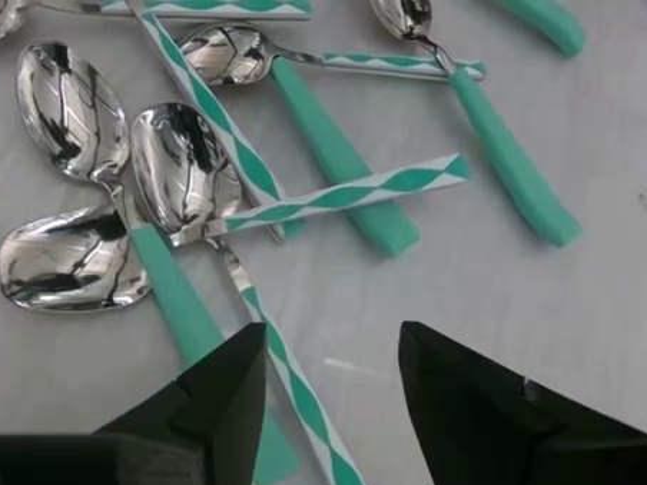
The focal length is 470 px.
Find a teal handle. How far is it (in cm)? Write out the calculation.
Pixel: (553, 222)
Opposite edges: (449, 80), (567, 242)
Apparent size = √((567 − 449)² + (242 − 80)²) = 200 px
Actual size ≈ 10.6 cm
Depth = focal length × actual size ÷ apparent size = 470 × 10.6 ÷ 200 = 24.9 cm
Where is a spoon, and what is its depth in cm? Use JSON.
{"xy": [73, 115], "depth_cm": 17.9}
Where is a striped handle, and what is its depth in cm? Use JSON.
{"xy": [404, 66], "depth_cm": 24.8}
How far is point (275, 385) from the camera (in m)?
0.186
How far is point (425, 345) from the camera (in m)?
0.090
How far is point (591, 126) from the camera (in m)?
0.281
